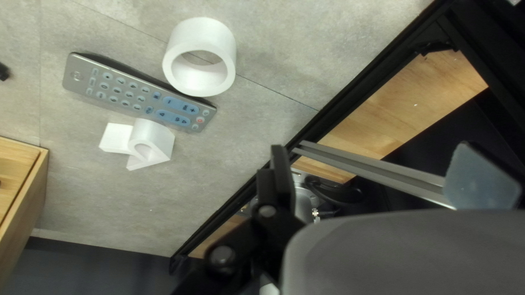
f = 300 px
### Give me the width of the tape roll, please. I need it in cm.
Around 6.3 centimetres across.

### For this image, determine the depth of the tape roll. I need it in cm.
The depth is 24.7 centimetres.

